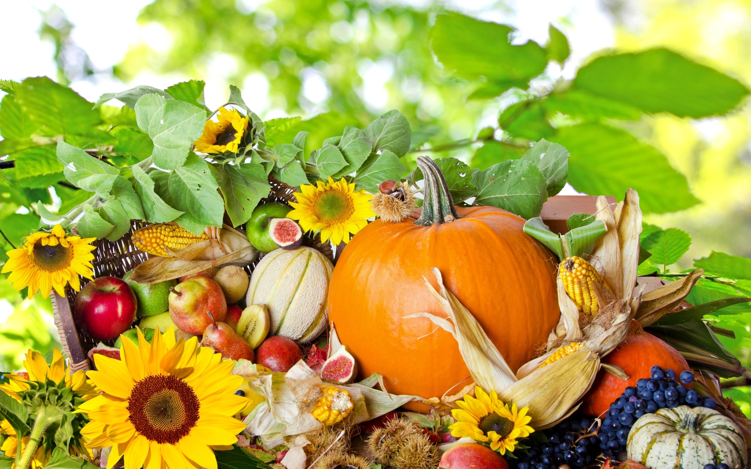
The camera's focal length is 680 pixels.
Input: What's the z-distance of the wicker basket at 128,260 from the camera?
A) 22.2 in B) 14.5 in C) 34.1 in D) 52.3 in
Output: C
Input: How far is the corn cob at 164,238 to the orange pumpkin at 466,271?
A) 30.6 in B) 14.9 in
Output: B
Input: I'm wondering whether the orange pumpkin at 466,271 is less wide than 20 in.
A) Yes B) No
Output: A
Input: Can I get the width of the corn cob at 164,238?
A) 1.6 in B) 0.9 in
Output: A
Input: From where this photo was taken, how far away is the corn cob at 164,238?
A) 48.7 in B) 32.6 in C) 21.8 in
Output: B
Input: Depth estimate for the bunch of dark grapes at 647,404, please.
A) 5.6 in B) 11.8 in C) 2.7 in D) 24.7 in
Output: D
